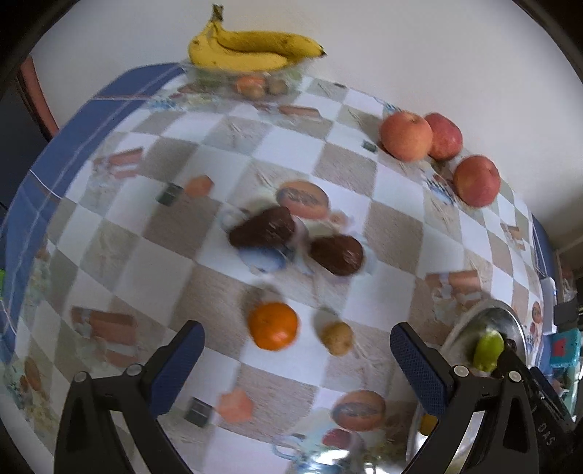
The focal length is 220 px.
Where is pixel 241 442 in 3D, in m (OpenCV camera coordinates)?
(-0.043, 0.151, 0.131)

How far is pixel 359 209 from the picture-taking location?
214 mm

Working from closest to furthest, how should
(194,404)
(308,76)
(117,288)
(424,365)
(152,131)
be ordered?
(424,365)
(194,404)
(117,288)
(152,131)
(308,76)

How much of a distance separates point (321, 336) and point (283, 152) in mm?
190

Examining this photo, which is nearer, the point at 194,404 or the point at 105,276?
the point at 194,404

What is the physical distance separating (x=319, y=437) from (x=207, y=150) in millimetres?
303

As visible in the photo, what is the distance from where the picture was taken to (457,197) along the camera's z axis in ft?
0.83

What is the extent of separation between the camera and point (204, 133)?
22.6cm

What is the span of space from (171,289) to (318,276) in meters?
0.13

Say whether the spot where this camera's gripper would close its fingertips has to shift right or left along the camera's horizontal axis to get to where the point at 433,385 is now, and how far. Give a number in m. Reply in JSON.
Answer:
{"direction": "right", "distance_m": 0.052}

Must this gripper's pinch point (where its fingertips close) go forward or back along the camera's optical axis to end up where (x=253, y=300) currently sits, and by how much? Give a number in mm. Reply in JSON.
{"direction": "forward", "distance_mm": 45}

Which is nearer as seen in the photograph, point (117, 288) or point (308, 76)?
point (117, 288)

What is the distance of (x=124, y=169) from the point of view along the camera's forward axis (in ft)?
0.65

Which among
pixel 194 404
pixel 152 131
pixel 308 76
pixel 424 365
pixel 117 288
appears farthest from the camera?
pixel 308 76

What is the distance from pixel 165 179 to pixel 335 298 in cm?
20.8

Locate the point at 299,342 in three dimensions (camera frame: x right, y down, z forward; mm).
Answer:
(4, 69, 169)

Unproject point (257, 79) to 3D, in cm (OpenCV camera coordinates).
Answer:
(-5.1, -24.0, 23.2)

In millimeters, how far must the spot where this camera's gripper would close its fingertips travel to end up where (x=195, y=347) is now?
61

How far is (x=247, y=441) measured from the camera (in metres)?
0.13

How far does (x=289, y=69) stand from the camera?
0.23 m

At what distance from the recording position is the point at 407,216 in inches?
8.60

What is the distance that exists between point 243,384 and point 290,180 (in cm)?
19.1

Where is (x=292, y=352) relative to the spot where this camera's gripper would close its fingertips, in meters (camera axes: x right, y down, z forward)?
(-0.002, 0.041, 0.035)

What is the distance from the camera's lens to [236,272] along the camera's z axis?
7.14 inches

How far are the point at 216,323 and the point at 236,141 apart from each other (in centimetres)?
19.5

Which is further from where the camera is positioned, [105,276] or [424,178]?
[424,178]

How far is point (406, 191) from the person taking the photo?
23.1cm
